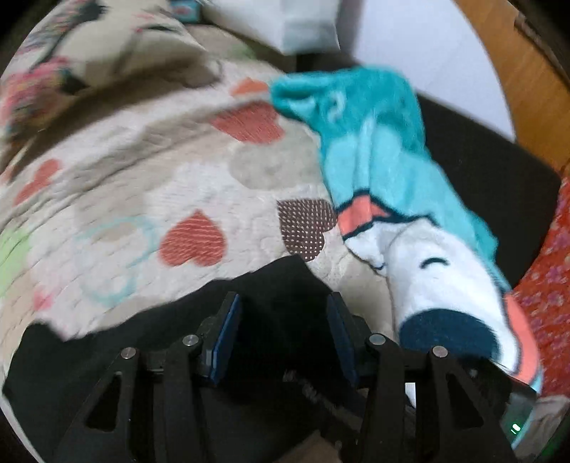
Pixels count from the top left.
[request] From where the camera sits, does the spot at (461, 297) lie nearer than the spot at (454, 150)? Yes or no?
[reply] yes
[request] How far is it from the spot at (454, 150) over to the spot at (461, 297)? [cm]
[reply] Looks like 24.3 cm.
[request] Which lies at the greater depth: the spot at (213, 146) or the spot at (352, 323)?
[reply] The spot at (213, 146) is more distant.
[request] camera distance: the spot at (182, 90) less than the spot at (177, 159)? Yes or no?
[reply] no
